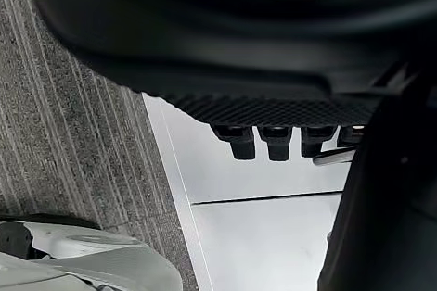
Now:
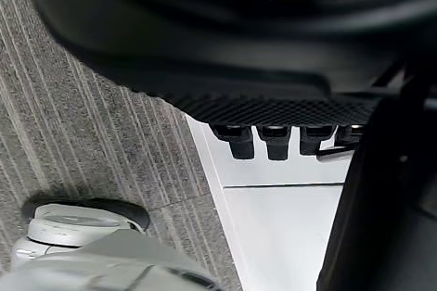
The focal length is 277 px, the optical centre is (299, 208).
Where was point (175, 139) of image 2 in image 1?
[139, 152]
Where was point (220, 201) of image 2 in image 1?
[187, 219]
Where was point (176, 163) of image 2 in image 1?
[139, 178]
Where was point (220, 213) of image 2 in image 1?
[185, 233]
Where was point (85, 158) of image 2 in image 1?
[33, 167]
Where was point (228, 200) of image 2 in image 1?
[197, 218]
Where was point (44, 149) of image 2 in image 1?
out of view
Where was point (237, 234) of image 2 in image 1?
[205, 254]
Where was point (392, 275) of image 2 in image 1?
on the gripper
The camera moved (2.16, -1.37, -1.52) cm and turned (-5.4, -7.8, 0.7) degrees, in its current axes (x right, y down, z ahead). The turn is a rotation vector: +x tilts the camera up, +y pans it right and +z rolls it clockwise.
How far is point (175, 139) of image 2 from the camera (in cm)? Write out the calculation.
Match in image 1: (139, 152)
Lens distortion: small
Without the rotation = (139, 152) rotated by (5.4, 7.8, -0.7) degrees = (182, 131)
Parallax in y = 131 − 139 = -8 px, too small to triangulate
Estimated depth ≈ 60.2 cm
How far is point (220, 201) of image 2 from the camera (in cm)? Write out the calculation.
Match in image 1: (187, 219)
Lens distortion: small
Without the rotation = (187, 219) rotated by (5.4, 7.8, -0.7) degrees = (229, 194)
Parallax in x = 229 − 220 = 9 px, too small to triangulate
Estimated depth ≈ 60.0 cm
